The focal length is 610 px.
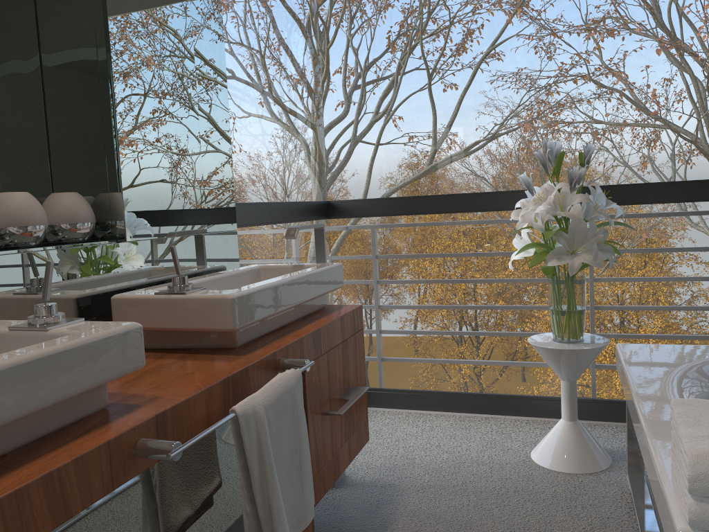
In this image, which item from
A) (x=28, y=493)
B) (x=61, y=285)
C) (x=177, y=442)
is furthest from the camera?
(x=61, y=285)

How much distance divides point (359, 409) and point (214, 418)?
90cm

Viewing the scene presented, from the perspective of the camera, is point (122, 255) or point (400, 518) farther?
point (400, 518)

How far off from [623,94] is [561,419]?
1260 cm

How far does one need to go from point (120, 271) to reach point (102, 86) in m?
0.49

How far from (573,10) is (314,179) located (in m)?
10.7

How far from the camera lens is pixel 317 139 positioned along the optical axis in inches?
567

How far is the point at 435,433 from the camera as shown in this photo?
2789 mm

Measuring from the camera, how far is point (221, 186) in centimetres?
214

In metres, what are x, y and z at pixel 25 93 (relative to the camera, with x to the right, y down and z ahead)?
(-0.88, -0.44, 1.64)

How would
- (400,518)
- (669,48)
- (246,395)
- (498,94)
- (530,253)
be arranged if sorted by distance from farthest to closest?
(669,48) → (498,94) → (530,253) → (400,518) → (246,395)

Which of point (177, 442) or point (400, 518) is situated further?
point (400, 518)

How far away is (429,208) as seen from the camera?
300 cm

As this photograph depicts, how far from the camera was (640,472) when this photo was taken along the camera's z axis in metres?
2.23

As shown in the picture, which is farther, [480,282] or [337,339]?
[480,282]

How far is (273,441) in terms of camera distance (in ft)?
4.15

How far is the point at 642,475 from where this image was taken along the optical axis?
2229mm

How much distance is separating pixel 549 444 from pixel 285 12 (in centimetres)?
391

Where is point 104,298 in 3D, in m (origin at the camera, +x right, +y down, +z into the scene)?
(-0.65, 0.10, 1.59)

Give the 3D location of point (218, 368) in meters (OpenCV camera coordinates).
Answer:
(-0.30, 0.24, 1.34)

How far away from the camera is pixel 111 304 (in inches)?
60.3

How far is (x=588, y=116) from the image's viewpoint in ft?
52.4

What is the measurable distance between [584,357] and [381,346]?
17.5 ft
